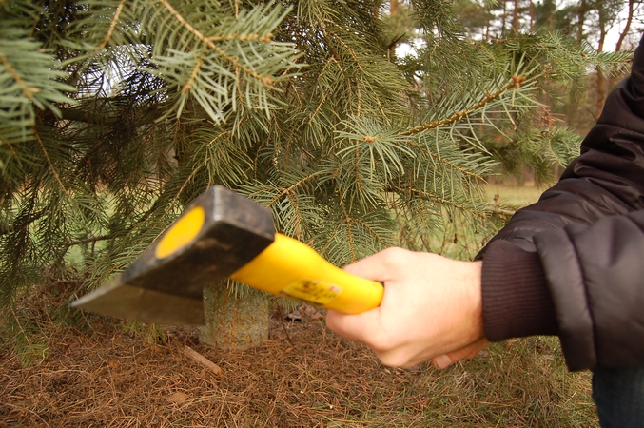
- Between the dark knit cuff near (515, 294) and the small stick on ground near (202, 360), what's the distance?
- roughly 51.6 cm
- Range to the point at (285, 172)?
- roughly 61.0 cm
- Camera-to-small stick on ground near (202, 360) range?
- roughly 78.1 cm
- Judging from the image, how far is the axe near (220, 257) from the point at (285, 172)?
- roughly 25.4 cm
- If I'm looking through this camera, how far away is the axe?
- roughly 36.9 cm
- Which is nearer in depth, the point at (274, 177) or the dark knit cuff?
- the dark knit cuff
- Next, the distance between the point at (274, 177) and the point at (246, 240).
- roughly 26.4 cm
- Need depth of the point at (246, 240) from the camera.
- roughly 36.3 cm
